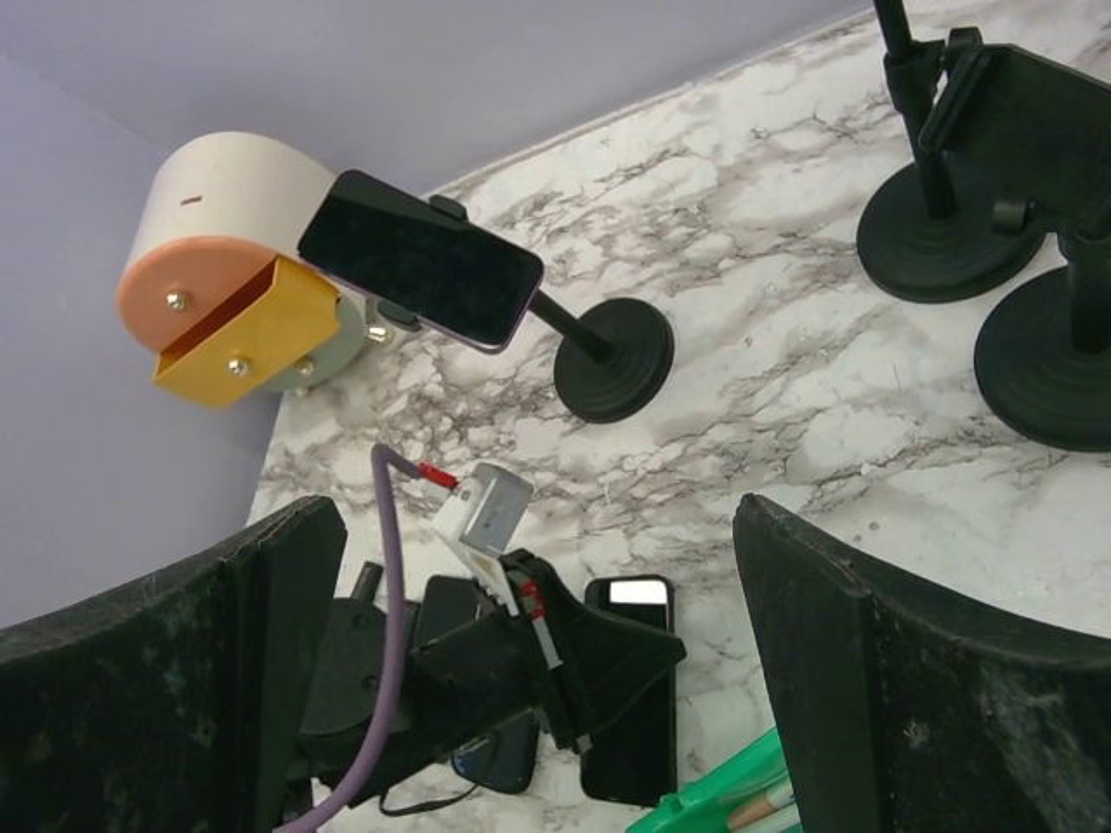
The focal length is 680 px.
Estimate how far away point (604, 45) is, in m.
0.646
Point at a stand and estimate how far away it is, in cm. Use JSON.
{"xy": [927, 247], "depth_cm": 43.9}
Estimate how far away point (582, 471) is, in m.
0.564
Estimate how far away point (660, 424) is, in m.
0.535
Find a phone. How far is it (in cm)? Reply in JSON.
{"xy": [375, 238], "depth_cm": 42.3}
